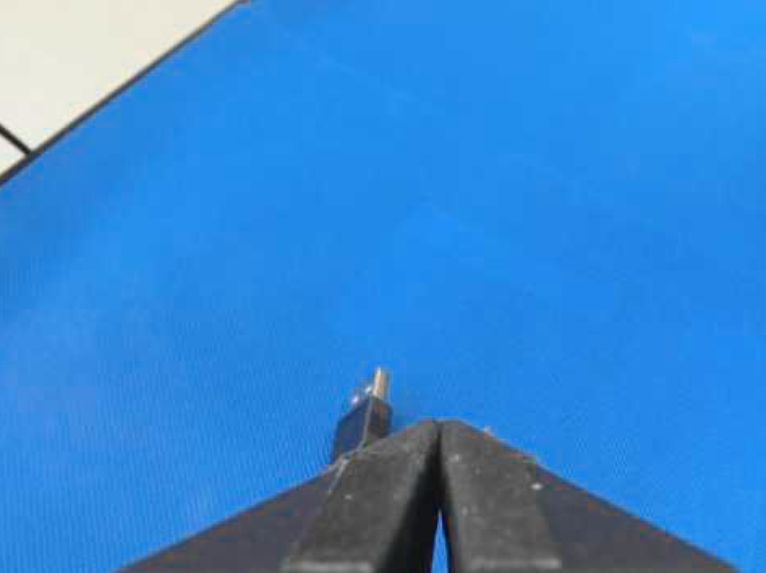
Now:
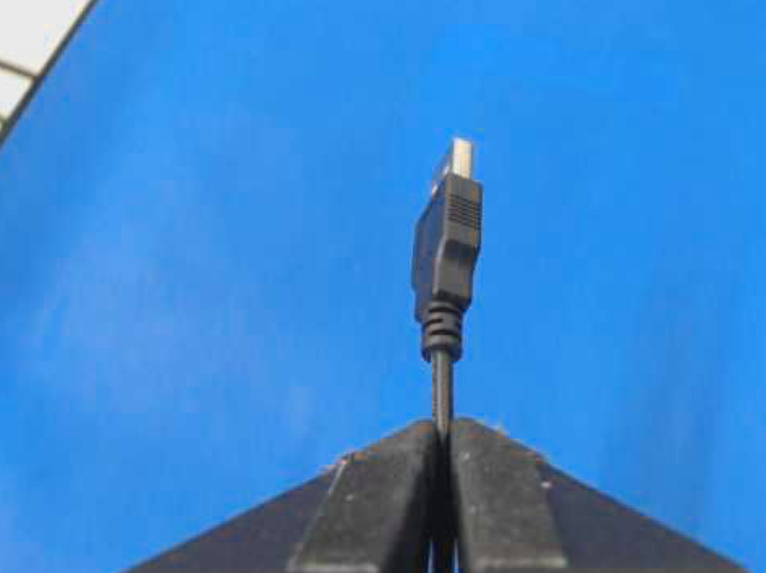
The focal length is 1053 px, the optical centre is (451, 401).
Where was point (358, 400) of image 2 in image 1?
hidden
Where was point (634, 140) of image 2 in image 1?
[560, 341]
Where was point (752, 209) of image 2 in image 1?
[652, 426]
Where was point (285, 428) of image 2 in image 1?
[181, 517]
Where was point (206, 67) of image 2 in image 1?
[190, 182]
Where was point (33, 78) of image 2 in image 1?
[25, 153]
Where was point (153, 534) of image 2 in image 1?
out of view
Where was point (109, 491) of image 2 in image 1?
out of view
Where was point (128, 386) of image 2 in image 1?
[38, 443]
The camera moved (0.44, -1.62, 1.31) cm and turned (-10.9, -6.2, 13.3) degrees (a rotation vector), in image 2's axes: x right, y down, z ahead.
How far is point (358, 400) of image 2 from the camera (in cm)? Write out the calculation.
Match in image 1: hidden, so can't triangulate
Estimated depth ≈ 25.6 cm
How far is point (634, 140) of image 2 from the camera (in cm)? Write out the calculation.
Match in image 1: (560, 341)
Lens distortion: small
Without the rotation = (560, 341) rotated by (10.9, 6.2, -13.3) degrees = (640, 96)
Shift in y = 96 − 140 = -44 px
Pixels from centre = 96 − 401 = -305 px
Depth = (focal length × move down − pixels from centre × move ahead) / shift = (1053 × (-1.62) − (-305) × 1.31) / (-44) = (-1705.86 − (-399.55)) / (-44) = -1306.31 / (-44) = 29.7 cm
